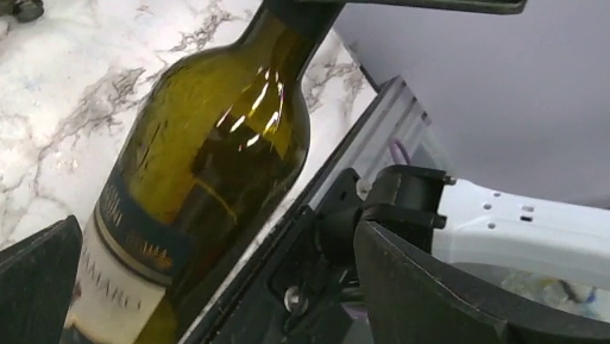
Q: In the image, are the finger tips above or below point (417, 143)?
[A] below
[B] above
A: [A]
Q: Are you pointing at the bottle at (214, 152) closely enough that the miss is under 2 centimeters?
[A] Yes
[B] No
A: [A]
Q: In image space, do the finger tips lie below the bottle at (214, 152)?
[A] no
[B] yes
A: [B]
